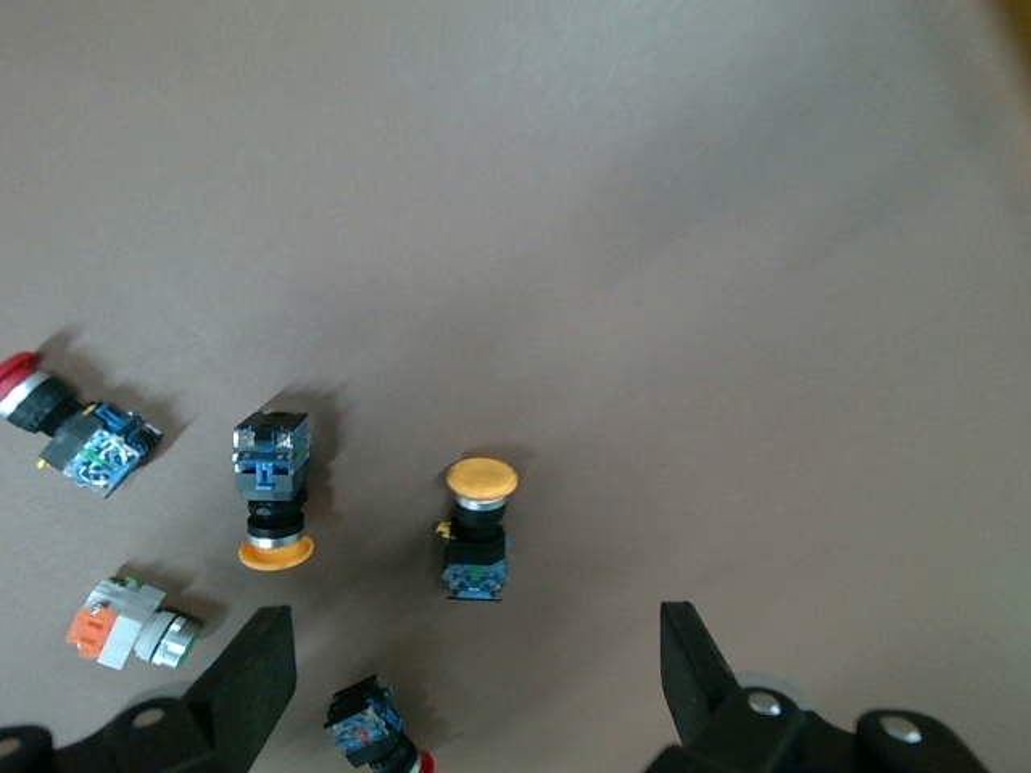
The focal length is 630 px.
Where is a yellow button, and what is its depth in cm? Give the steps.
Pixel: (480, 479)
Opposite edges: (447, 479), (517, 479)
Size in the image = 517 − 447 = 70 px
True size ≈ 3.8 cm
Distance = focal length × true size ÷ size in the image = 630 × 3.8 ÷ 70 = 34.2 cm
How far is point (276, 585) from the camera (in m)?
0.380
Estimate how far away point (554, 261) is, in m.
0.328
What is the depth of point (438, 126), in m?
0.304
